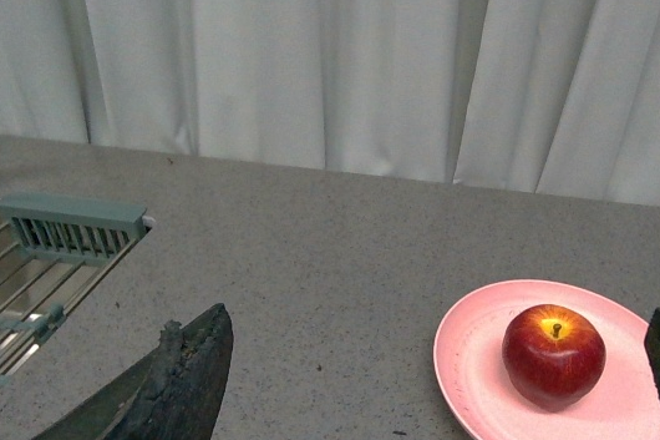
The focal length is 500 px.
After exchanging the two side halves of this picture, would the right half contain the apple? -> no
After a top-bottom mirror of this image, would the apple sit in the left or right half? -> right
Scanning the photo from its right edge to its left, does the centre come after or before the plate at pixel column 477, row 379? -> after
